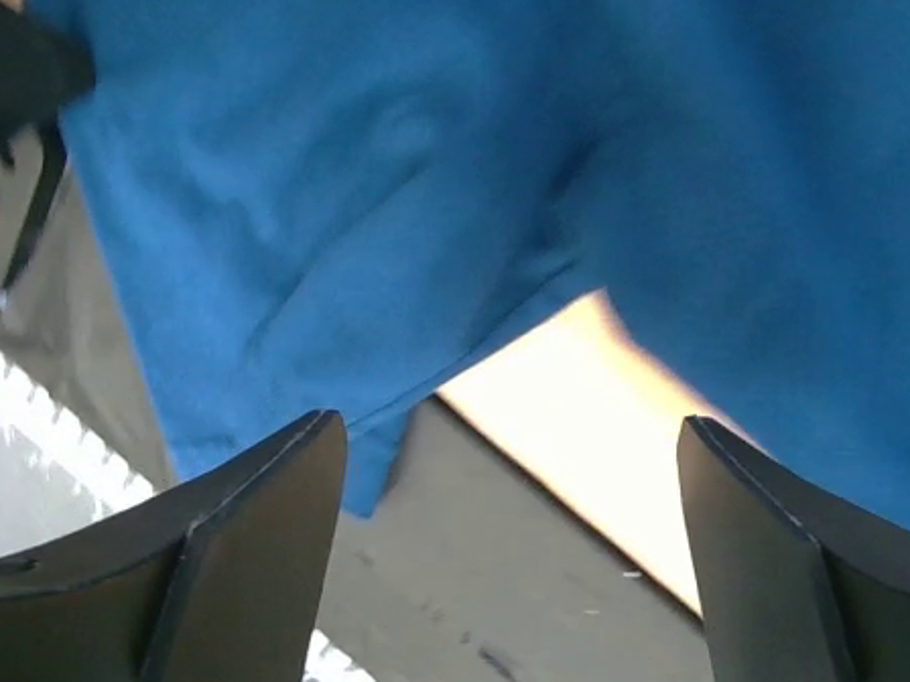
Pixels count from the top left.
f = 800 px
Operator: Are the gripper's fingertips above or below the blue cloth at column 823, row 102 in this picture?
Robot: Below.
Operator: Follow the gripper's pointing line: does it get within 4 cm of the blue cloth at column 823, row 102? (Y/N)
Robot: N.
